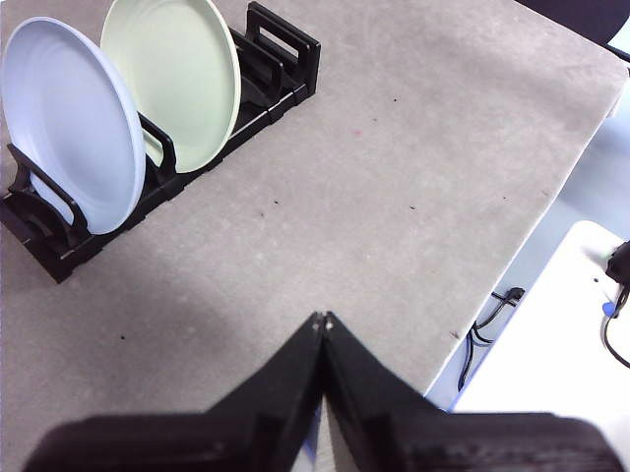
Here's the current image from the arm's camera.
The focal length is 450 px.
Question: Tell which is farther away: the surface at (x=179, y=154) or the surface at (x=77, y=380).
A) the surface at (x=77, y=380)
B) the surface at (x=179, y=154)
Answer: B

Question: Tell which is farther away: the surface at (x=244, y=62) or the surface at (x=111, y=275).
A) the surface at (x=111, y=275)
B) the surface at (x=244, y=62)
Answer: B

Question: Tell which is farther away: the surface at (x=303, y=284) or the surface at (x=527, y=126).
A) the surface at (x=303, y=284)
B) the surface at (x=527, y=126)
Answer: B

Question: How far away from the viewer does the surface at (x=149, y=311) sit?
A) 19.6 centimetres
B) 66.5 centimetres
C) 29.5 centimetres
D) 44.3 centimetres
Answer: D

